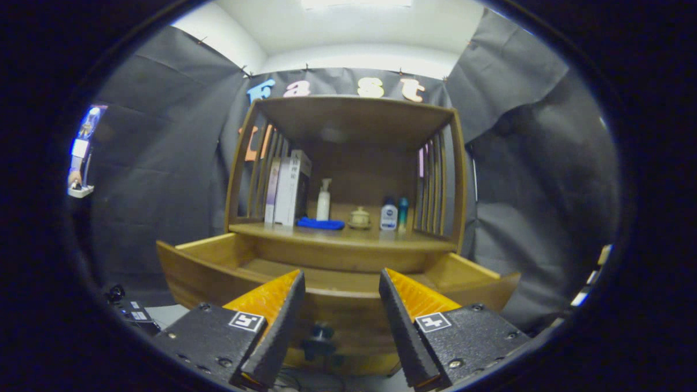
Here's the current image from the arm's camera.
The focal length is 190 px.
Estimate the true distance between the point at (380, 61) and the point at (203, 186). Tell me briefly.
71.0 inches or so.
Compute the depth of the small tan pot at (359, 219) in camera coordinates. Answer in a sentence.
I'd say 24.5 inches.
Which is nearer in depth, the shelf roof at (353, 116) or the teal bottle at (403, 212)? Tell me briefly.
Looks like the shelf roof.
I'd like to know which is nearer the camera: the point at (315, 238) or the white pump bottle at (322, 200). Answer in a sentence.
That's the point at (315, 238).
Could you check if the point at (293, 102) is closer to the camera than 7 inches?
No
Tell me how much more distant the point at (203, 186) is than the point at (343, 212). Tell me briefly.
10.1 inches behind.
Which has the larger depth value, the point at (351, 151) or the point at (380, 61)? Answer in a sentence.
The point at (380, 61) is further away.
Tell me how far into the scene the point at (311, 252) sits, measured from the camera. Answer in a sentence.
I'd say 18.4 inches.
